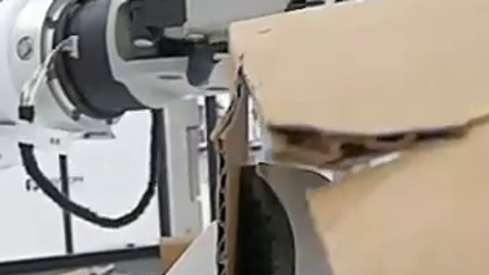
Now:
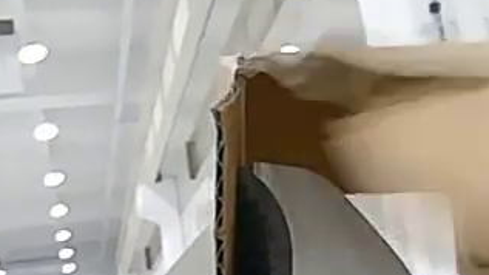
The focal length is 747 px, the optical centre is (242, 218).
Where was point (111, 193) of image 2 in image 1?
out of view
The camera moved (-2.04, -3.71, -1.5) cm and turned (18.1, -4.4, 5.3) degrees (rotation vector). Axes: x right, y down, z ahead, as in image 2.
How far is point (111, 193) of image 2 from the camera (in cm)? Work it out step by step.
In image 1: out of view, so can't triangulate
Depth by eye ≈ 718.8 cm
